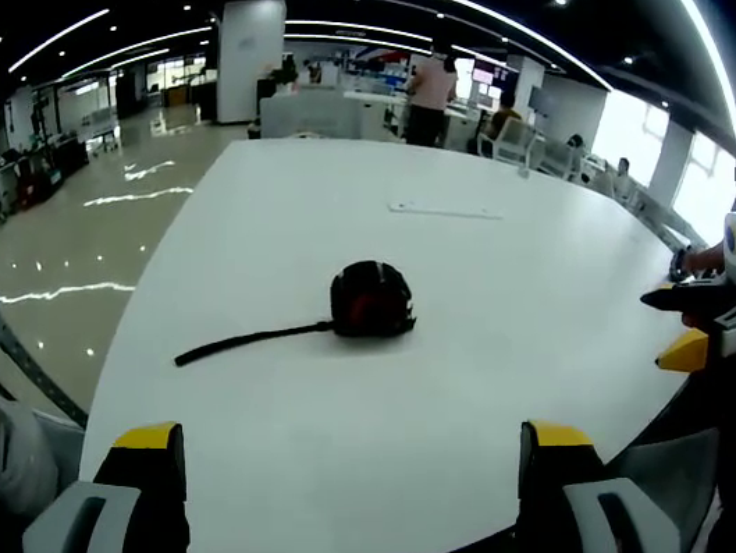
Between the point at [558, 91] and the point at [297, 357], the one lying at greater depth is the point at [558, 91].
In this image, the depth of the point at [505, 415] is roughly 11.0 inches.
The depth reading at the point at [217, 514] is 6.5 inches.
